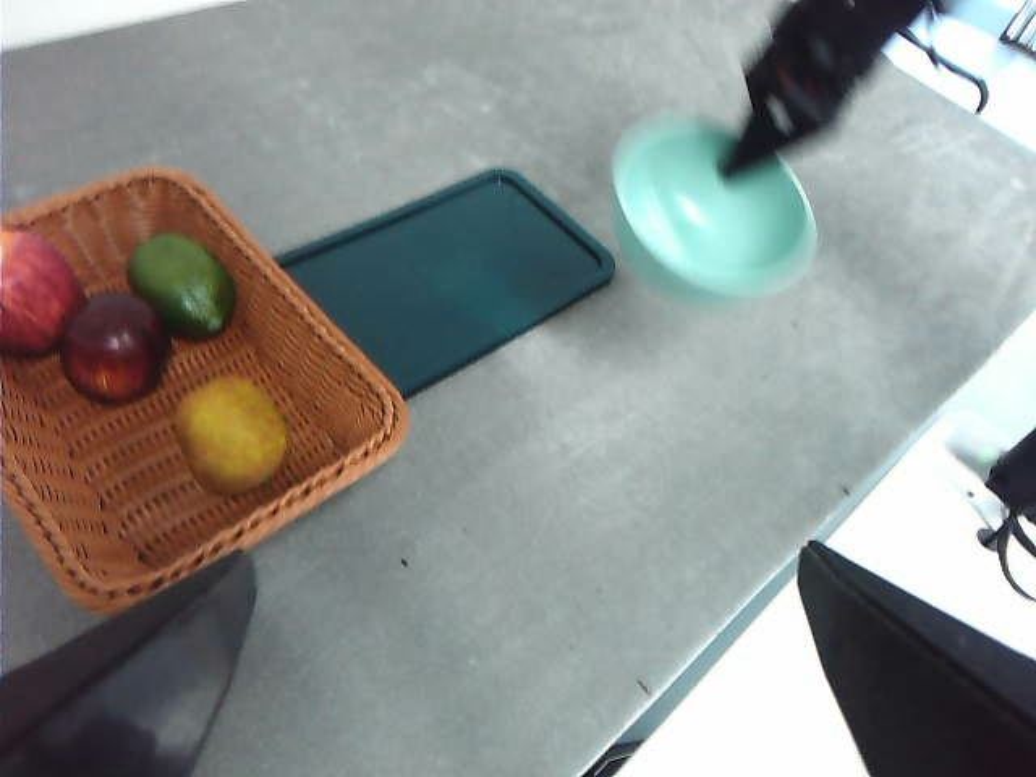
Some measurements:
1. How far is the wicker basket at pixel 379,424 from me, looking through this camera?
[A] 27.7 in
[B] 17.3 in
B
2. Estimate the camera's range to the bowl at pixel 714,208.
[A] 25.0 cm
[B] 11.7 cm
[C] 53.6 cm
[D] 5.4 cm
C
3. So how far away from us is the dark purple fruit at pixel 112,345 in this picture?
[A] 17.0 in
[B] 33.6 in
A
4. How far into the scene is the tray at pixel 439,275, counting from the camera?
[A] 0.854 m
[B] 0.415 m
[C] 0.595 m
C
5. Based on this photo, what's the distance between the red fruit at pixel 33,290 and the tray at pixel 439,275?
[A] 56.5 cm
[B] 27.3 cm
B
